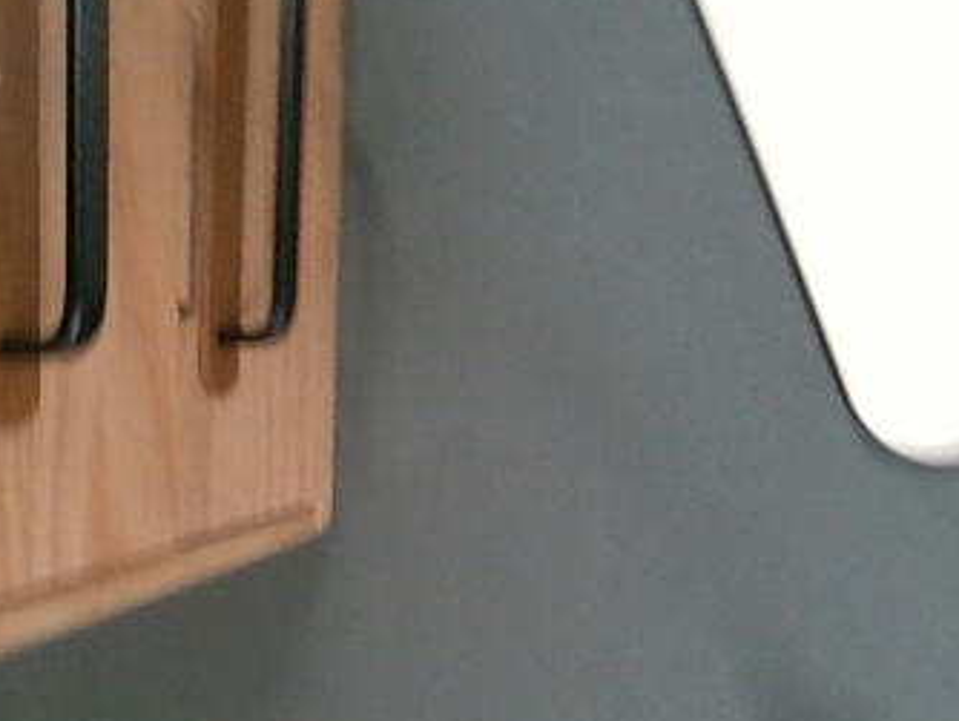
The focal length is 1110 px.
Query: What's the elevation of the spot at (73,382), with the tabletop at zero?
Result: It's 24.4 centimeters up.
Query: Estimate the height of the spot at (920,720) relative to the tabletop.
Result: It's 0.0 centimeters up.
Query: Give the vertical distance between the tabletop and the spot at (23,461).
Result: Its height is 27.0 centimeters.
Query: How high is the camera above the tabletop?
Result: It's 54.0 centimeters up.
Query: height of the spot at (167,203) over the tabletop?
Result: Its height is 18.5 centimeters.
